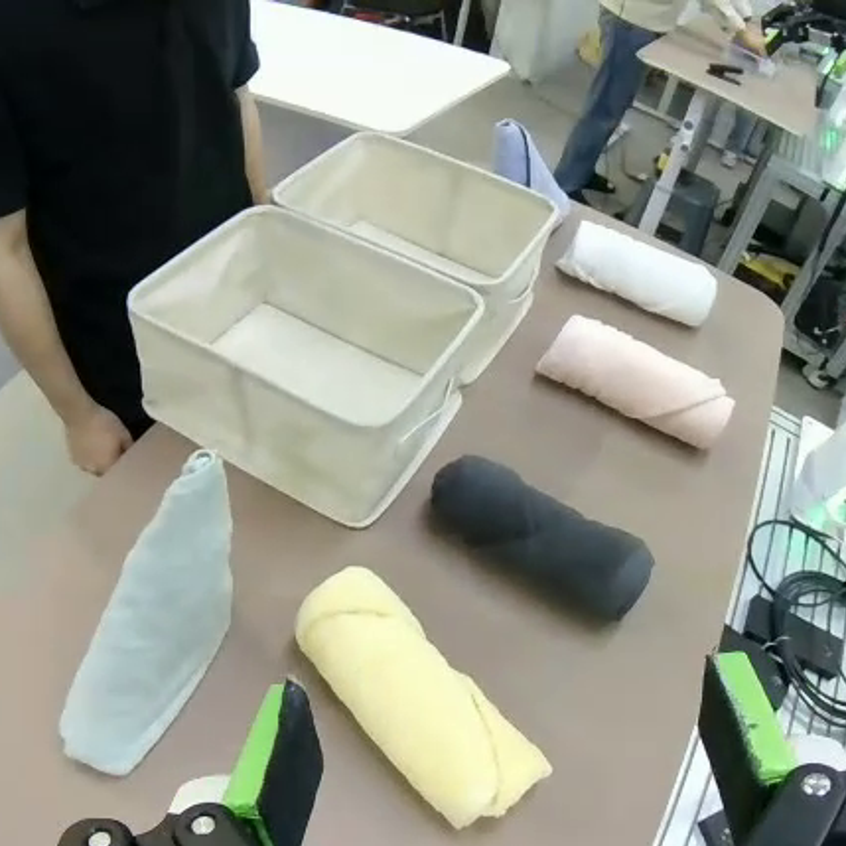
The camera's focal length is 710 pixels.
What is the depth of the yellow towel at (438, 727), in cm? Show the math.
True span ≈ 21.6 cm
Edges: (314, 592), (511, 806)
Span in pixels = √((511 - 314)² + (806 - 592)²) = 291 px
Distance from the camera = focal length · true span / span in pixels = 710 · 21.6 / 291 = 52.7 cm
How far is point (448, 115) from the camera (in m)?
3.220
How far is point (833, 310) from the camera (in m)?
2.425
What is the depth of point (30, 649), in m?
0.526
